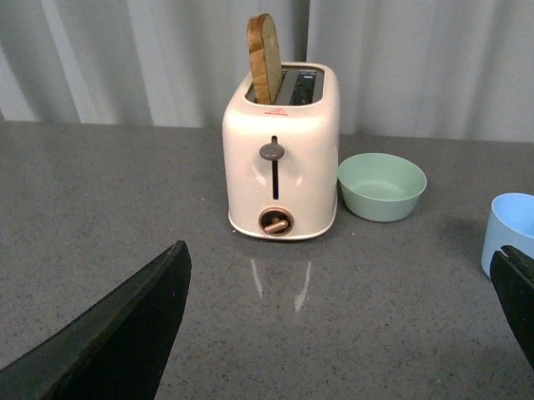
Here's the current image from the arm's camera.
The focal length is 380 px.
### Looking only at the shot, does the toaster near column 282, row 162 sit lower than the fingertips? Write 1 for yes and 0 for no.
0

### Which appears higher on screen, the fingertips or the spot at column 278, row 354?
the fingertips

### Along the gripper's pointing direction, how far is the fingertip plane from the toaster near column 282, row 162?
0.264 m

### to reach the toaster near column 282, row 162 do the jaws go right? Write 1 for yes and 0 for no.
0

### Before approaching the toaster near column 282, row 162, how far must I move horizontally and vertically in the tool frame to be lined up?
0.030 m left, 0.111 m down

